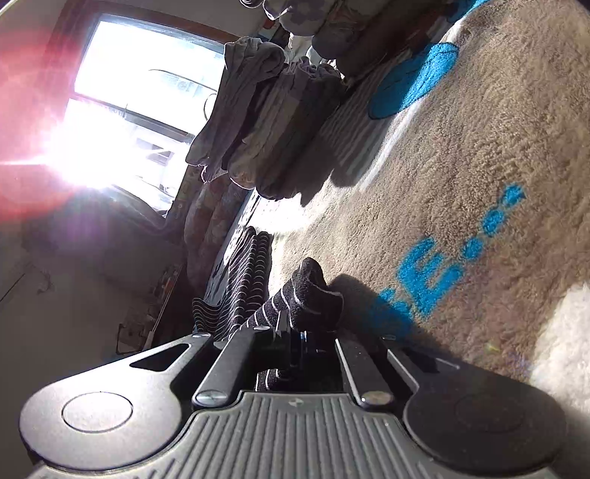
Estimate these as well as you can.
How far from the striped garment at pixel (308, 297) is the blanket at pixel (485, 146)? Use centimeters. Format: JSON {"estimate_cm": 10}
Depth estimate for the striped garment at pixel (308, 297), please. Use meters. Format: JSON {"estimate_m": 0.11}
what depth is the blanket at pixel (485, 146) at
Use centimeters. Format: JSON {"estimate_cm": 9}
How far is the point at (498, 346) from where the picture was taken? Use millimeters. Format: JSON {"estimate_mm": 60}
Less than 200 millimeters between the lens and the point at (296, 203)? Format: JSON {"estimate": false}
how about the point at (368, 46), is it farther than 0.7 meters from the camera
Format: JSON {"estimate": false}
